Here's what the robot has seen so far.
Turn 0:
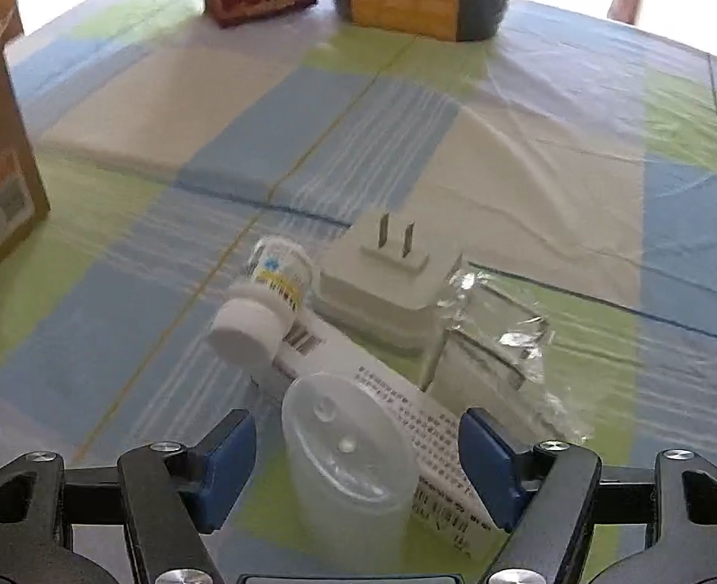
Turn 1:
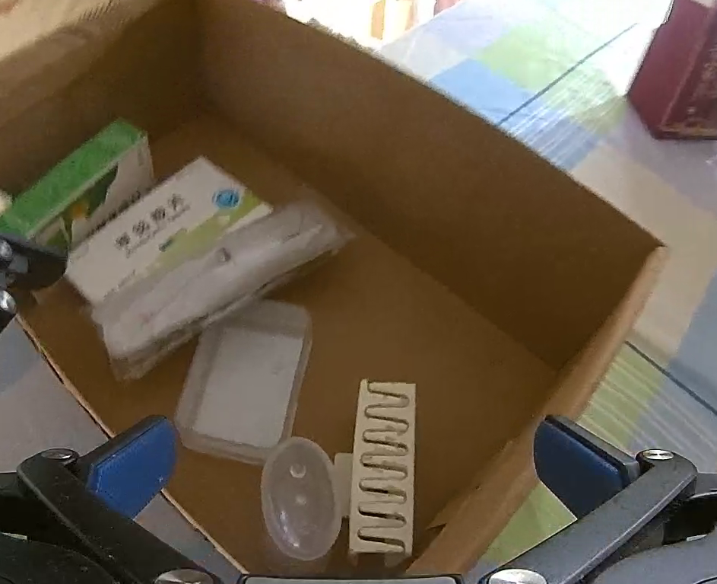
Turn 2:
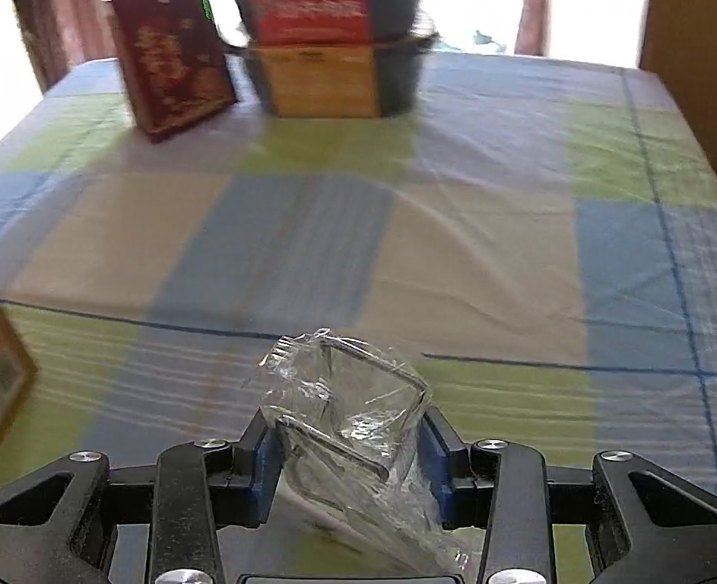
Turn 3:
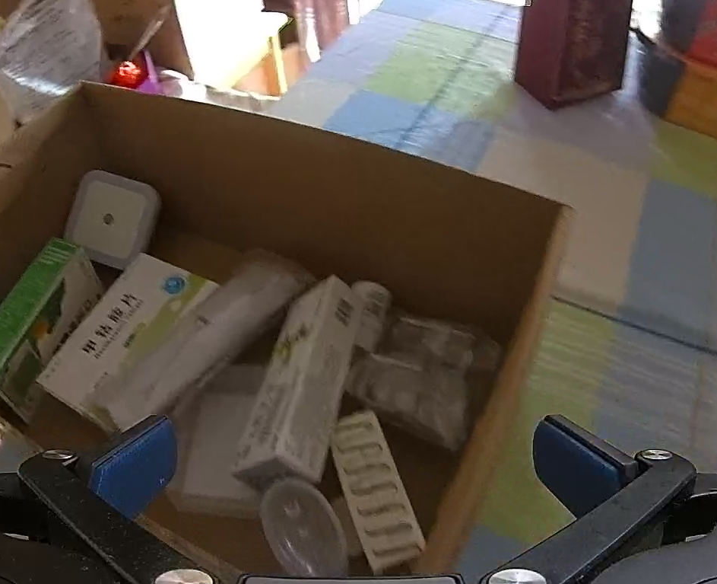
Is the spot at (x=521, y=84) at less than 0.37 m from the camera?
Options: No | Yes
No
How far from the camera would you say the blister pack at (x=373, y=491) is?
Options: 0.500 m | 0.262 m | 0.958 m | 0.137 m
0.262 m
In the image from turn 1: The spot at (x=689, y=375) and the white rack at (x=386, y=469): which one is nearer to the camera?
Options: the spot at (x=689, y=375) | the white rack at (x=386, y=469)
the white rack at (x=386, y=469)
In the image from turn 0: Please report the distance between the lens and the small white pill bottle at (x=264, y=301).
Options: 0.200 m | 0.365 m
0.200 m
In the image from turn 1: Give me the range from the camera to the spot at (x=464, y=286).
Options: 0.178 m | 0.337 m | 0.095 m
0.337 m
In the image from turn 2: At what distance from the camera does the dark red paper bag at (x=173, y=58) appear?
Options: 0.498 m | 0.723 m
0.498 m
